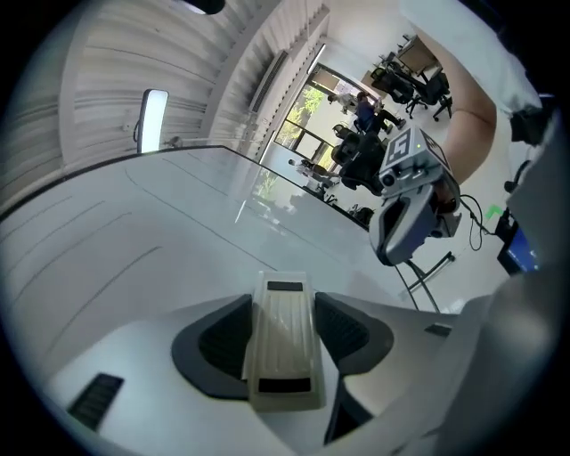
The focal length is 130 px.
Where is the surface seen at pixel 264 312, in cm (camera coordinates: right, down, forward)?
(-1.5, 7.0, 9.5)

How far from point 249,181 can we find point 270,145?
5076 mm

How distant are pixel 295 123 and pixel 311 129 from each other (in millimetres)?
619

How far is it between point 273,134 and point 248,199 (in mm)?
5227

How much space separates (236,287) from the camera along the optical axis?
0.133m

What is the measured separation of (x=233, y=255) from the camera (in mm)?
163

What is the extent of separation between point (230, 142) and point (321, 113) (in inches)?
134.77

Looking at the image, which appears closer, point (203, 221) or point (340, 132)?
point (203, 221)

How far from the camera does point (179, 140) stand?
3.510 feet

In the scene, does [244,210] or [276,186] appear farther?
[276,186]

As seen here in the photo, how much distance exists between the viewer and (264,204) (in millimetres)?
302

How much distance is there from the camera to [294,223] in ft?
0.992

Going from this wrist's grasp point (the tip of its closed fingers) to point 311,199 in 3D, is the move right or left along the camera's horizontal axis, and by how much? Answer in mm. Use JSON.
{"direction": "right", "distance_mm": 98}

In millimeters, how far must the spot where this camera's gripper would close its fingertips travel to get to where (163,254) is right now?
140

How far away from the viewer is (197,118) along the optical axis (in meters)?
1.417

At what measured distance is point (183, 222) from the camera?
0.520ft

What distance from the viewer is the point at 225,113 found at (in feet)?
6.207

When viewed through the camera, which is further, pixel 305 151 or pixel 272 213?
pixel 305 151

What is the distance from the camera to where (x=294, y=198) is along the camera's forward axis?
0.432 m

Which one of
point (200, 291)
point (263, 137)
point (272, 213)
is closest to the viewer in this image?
point (200, 291)

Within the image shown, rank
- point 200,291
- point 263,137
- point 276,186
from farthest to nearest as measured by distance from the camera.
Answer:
point 263,137 > point 276,186 > point 200,291

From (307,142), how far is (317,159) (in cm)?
72.2

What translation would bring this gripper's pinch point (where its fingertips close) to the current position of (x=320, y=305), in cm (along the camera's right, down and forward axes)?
(1.8, 0.5, -2.4)

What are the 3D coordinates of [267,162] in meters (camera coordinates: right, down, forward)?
(-0.624, -2.346, 4.804)

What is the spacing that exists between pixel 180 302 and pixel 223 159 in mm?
447

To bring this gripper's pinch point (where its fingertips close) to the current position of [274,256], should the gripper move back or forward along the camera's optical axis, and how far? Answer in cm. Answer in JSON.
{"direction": "forward", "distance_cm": 8.6}

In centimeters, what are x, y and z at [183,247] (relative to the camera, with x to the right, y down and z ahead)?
(-11.7, 2.7, 13.3)
